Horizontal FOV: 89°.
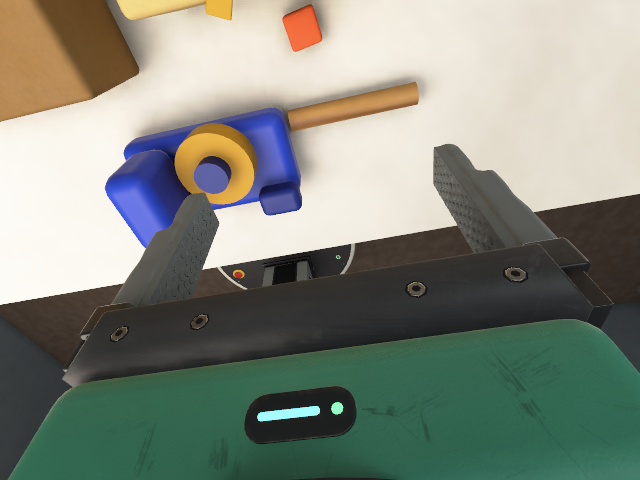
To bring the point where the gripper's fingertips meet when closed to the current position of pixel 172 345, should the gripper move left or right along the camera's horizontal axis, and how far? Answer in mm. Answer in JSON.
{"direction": "left", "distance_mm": 32}

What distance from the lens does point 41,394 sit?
2048 millimetres

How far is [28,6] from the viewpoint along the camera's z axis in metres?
0.29

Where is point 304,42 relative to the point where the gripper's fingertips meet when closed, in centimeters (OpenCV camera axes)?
(-1.9, -21.9, 24.5)

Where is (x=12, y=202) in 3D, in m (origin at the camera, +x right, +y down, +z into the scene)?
(-0.532, -0.065, 0.568)

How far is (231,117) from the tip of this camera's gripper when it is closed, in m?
0.36

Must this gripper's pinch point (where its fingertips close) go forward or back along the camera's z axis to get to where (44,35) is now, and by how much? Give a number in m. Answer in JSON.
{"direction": "forward", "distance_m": 0.146}

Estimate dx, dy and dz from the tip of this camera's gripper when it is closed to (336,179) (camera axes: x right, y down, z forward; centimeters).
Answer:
(2.8, -7.6, 39.0)

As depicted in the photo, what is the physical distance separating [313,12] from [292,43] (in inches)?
1.63

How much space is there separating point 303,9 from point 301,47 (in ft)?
0.13

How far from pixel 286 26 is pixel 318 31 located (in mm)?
39

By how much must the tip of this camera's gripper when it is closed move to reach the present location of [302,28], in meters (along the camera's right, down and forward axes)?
(-0.021, -0.231, 0.236)

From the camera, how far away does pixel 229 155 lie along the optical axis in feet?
1.40

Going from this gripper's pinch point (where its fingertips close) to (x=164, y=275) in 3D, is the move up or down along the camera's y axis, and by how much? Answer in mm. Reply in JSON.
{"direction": "down", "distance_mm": 39}

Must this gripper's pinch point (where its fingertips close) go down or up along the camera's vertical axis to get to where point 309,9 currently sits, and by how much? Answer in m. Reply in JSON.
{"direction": "up", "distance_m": 0.246}

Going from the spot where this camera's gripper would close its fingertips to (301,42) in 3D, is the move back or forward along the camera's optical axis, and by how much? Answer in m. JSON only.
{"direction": "forward", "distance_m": 0.245}

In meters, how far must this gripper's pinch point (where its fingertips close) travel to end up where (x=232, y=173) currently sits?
0.31

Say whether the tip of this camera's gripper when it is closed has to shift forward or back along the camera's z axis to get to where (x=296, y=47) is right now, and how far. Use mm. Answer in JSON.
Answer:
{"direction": "forward", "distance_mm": 248}

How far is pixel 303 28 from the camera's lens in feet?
1.31

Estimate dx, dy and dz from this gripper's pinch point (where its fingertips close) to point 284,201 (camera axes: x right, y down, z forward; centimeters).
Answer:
(-5.0, -3.0, 31.0)
